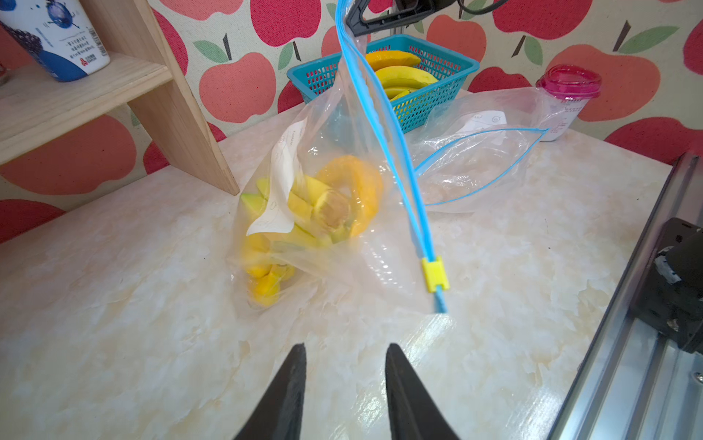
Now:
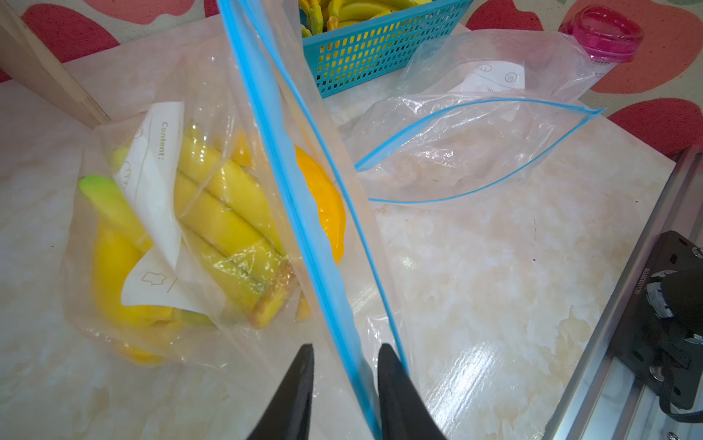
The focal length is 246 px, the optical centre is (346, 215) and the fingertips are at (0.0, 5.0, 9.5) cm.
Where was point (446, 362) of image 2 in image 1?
[485, 322]
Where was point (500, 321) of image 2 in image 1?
[526, 293]
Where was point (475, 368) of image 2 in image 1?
[510, 326]
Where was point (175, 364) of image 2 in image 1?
[288, 326]
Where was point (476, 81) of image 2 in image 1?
[472, 124]
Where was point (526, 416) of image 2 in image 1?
[559, 361]
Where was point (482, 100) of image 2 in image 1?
[476, 133]
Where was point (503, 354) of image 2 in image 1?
[532, 316]
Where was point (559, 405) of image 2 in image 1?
[588, 353]
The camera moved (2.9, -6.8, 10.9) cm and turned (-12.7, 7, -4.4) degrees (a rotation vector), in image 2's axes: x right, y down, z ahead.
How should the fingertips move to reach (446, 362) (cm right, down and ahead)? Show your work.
Same point in image 1: (485, 322)
Lens distortion: small
Corrected for the turn = (485, 322) rotated by (12.7, -7, 4.4) degrees = (434, 266)
Disparity in y = 266 - 362 = -96 px
Pixels from centre = 266 - 215 = 51 px
Depth = (focal length * move down - pixels from centre * move ahead) / disparity = (246 * (-6.8) - 51 * 10.9) / (-96) = (-1672.8 - 555.9) / (-96) = -2228.7 / (-96) = 23.2 cm
Right of the camera ~ 9.4 cm
Down from the camera ~ 13.0 cm
From the fingertips = (right, down, depth) - fingertips = (9.4, 13.0, 23.2) - (0.0, 5.0, 9.5) = (9.4, 8.0, 13.7) cm
Between the fingers? no
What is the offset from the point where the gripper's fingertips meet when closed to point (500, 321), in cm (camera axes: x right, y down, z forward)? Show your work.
Same point in image 1: (526, 293)
Lens distortion: small
Corrected for the turn = (526, 293) rotated by (12.7, -7, 4.4) degrees = (473, 243)
Disparity in y = 243 - 321 = -78 px
Pixels from centre = 243 - 215 = 28 px
Depth = (focal length * move down - pixels from centre * move ahead) / disparity = (246 * (-6.8) - 28 * 10.9) / (-78) = (-1672.8 - 305.2) / (-78) = -1978 / (-78) = 25.4 cm
Right of the camera ~ 15.9 cm
Down from the camera ~ 10.3 cm
From the fingertips = (right, down, depth) - fingertips = (15.9, 10.3, 25.4) - (0.0, 5.0, 9.5) = (15.9, 5.3, 15.9) cm
Between the fingers? no
